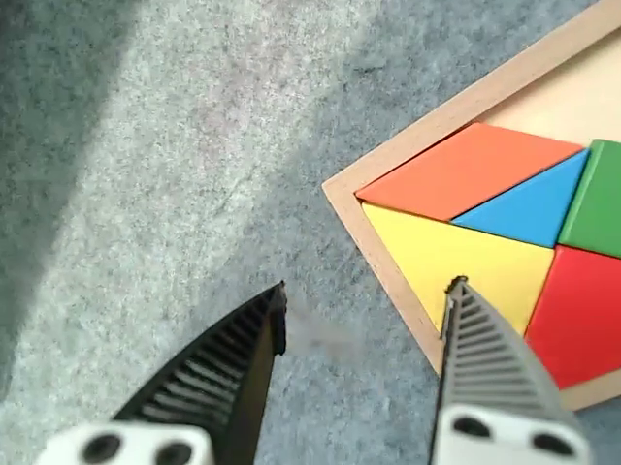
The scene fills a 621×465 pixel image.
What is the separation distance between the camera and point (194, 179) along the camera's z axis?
190 mm

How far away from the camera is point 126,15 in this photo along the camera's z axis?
7.19 inches

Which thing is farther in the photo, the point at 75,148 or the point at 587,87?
the point at 75,148

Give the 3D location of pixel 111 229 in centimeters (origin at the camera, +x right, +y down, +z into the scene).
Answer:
(-9.4, -0.2, 20.8)

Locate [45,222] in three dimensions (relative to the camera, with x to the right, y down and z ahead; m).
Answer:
(-0.131, -0.005, 0.218)

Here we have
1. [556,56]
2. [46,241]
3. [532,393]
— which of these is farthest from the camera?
[46,241]

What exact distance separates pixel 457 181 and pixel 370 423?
0.11 meters

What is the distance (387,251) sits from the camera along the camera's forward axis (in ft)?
0.54

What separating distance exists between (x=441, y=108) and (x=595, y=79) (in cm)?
4.7

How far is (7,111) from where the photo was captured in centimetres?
21.1

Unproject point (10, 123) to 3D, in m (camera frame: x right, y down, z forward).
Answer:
(-0.145, -0.053, 0.212)

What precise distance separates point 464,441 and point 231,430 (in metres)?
0.04

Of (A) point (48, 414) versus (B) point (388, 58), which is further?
(A) point (48, 414)

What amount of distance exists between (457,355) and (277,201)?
0.11m

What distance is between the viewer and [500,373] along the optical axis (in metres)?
0.09

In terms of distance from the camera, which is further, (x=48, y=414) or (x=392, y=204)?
(x=48, y=414)

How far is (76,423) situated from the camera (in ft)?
0.79

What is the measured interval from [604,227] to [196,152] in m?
0.15

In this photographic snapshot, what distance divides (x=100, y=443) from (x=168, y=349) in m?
0.15

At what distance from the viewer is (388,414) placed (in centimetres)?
18.7

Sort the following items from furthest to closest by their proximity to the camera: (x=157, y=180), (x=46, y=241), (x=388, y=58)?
(x=46, y=241) > (x=157, y=180) > (x=388, y=58)

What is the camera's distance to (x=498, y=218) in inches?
5.90

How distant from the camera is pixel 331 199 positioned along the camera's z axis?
0.543 ft
